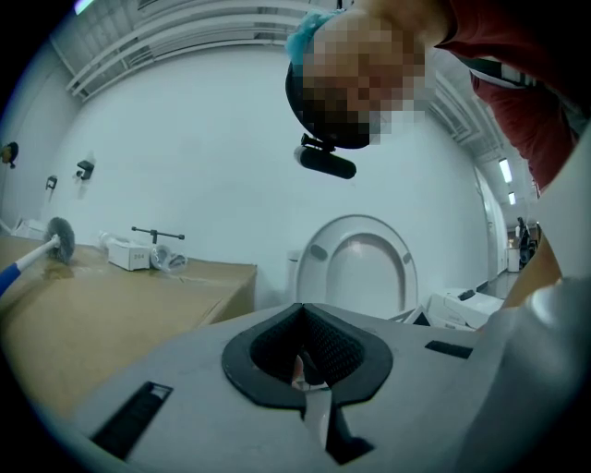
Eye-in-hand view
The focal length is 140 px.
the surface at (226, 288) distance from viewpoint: 21 cm
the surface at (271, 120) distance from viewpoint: 56 cm
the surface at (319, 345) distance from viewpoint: 8 cm
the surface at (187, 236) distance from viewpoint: 43 cm
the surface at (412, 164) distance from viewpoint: 74 cm
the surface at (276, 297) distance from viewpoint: 47 cm
